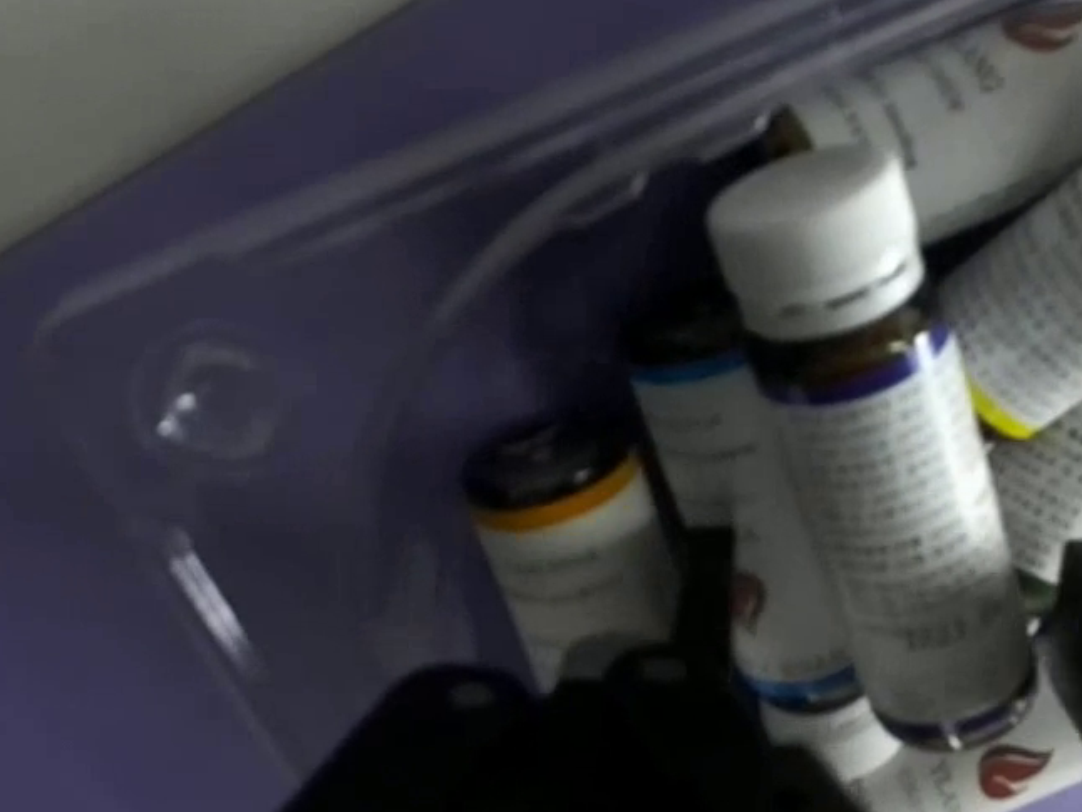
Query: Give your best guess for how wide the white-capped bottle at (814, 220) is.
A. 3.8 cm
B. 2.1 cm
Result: B
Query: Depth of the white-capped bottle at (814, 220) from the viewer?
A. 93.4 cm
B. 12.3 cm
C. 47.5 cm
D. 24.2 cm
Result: B
